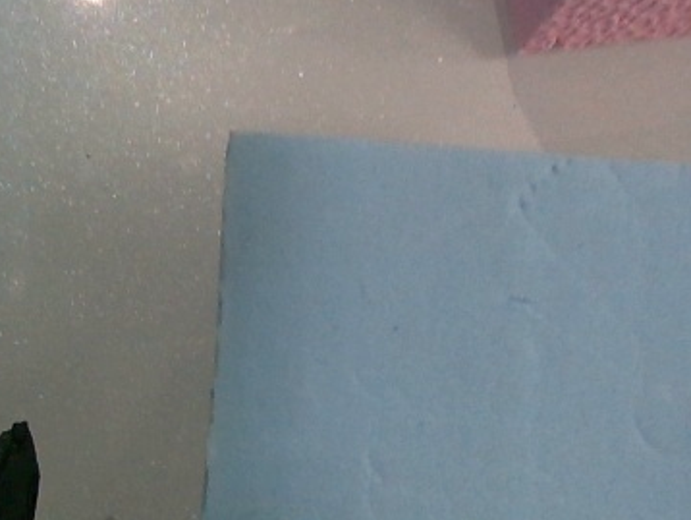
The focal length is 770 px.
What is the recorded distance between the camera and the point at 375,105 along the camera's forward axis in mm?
143

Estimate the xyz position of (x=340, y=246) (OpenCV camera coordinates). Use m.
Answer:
(-0.001, -0.001, 0.070)

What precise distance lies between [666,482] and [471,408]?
1.8cm

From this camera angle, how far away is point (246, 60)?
0.14 m

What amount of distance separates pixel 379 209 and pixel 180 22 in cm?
8.7

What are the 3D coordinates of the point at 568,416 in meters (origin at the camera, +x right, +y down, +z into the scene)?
(0.019, 0.014, 0.070)

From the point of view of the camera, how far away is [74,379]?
12.7 centimetres

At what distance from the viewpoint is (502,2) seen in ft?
0.48

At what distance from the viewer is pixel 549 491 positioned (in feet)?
0.23

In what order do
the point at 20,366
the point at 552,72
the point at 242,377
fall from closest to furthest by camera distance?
the point at 242,377, the point at 20,366, the point at 552,72

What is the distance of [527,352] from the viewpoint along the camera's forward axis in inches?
2.77

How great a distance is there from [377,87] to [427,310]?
0.268 ft

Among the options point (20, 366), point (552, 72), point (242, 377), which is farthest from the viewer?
point (552, 72)

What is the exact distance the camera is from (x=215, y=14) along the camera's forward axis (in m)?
0.14

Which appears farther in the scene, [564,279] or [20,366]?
[20,366]

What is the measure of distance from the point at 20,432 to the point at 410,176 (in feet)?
0.20

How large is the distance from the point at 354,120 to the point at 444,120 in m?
0.02

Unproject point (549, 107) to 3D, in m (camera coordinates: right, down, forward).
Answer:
(0.037, -0.028, 0.147)

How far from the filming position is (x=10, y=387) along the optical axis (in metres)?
0.12

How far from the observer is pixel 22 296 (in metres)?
0.13

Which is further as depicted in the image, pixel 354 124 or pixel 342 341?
pixel 354 124

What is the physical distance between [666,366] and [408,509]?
2.6 centimetres

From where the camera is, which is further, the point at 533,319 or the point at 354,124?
the point at 354,124
